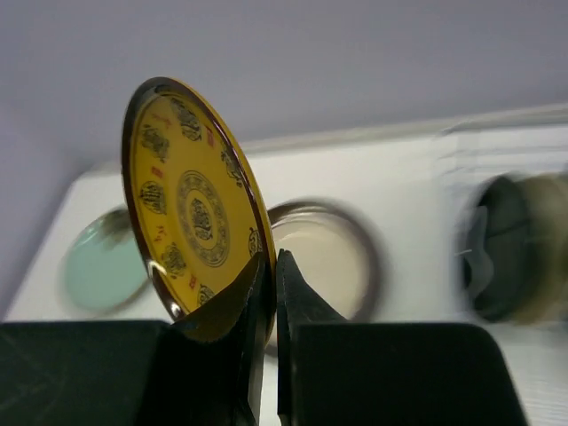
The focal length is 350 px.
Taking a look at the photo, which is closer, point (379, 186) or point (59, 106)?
point (379, 186)

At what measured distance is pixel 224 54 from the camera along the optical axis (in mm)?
501

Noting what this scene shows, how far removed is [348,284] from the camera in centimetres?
44.1

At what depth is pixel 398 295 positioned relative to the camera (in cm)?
42.5

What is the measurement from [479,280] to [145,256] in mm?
323

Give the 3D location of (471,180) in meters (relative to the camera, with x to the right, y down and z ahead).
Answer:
(0.253, -0.048, 0.474)

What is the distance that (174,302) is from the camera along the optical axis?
0.704 feet

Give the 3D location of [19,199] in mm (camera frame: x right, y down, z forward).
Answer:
(-511, -31, 666)

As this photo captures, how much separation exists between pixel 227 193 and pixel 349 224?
12.61 inches

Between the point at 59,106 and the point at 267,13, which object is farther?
the point at 59,106

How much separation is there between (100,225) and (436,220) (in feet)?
1.81

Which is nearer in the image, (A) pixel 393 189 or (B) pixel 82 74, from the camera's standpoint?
(A) pixel 393 189

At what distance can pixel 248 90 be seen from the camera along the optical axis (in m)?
0.56

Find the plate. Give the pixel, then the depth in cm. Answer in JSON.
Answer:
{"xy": [191, 204], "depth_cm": 19.6}

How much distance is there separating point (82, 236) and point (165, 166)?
515 mm

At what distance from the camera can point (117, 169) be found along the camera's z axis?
73.3 cm

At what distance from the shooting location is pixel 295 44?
478 mm

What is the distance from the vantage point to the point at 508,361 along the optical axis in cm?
35.5
